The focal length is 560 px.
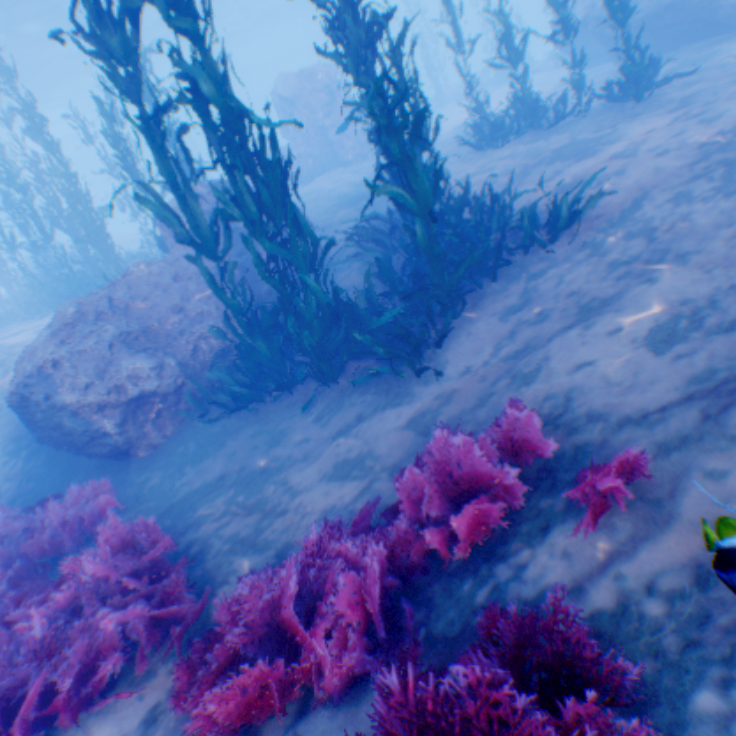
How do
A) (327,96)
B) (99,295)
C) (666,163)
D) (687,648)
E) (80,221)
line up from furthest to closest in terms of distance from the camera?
(327,96)
(80,221)
(99,295)
(666,163)
(687,648)

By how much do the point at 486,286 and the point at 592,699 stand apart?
5.80m

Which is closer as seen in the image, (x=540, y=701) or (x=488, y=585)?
(x=540, y=701)

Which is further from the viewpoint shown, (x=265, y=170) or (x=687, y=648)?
(x=265, y=170)

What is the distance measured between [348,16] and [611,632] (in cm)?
765

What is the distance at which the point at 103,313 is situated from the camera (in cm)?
964

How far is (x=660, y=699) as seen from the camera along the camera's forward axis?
2.29m

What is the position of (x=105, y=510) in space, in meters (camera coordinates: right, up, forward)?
(-3.36, -1.80, 6.96)

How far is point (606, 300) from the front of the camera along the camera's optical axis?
549 centimetres

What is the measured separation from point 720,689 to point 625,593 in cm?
61

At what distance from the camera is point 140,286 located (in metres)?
10.2

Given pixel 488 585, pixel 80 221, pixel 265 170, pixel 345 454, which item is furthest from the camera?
pixel 80 221

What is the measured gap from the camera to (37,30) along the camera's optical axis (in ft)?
93.7

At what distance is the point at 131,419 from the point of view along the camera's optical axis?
28.5 ft

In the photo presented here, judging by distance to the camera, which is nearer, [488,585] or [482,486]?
[488,585]

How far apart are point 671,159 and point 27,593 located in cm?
885

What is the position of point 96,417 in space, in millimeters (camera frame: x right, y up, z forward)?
(-4256, -752, 8434)

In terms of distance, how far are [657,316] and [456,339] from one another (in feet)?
7.39

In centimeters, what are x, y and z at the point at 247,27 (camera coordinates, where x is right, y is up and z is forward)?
(-1110, 3112, 4887)

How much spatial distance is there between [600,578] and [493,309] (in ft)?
13.4

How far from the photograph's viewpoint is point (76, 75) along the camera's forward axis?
39.6 metres

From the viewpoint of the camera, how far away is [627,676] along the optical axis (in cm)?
214

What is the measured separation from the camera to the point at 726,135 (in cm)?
720
